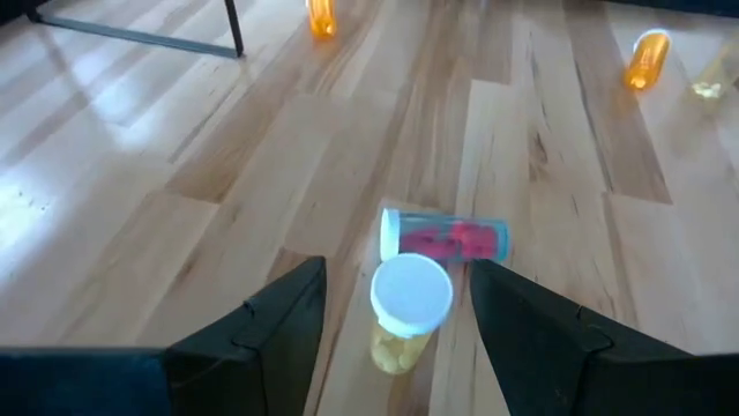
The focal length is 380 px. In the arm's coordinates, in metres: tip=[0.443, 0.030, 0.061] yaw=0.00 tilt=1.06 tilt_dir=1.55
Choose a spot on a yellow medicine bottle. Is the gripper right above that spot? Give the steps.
Yellow medicine bottle: pixel (405, 311)
Spot straight below the gripper: (402, 297)
Offset right in the picture ~ 0.001 m
Offset up in the picture ~ -0.004 m
Picture right, in the arm's axes = (cos(yaw), sin(yaw)) = (cos(0.00), sin(0.00)) = (1.000, 0.000)
Picture up, in the arm's axes = (-sin(yaw), cos(yaw)) = (0.000, 1.000)
Move = offset right * picture right + offset up * picture up = 0.001 * (1.000, 0.000) + (-0.004) * (0.000, 1.000) = (0.001, -0.004) m
Target = tip + move = (0.443, 0.030) + (0.001, -0.004) = (0.444, 0.026) m
Distance to move = sqrt(0.001**2 + (-0.004)**2) = 0.004 m
Lined up (within 0.02 m)? 0.004 < 0.02, so yes
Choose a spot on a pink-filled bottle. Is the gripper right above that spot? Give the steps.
Pink-filled bottle: pixel (448, 238)
Spot straight below the gripper: (402, 297)
Offset right in the picture ~ 0.030 m
Offset up in the picture ~ 0.055 m
Picture right, in the arm's axes = (cos(yaw), sin(yaw)) = (cos(0.00), sin(0.00)) = (1.000, 0.000)
Picture up, in the arm's axes = (-sin(yaw), cos(yaw)) = (0.000, 1.000)
Move = offset right * picture right + offset up * picture up = 0.030 * (1.000, 0.000) + 0.055 * (0.000, 1.000) = (0.030, 0.055) m
Target = tip + move = (0.443, 0.030) + (0.030, 0.055) = (0.473, 0.085) m
Distance to move = sqrt(0.030**2 + 0.055**2) = 0.063 m
Lined up (within 0.02 m)? 0.063 >= 0.02, so no
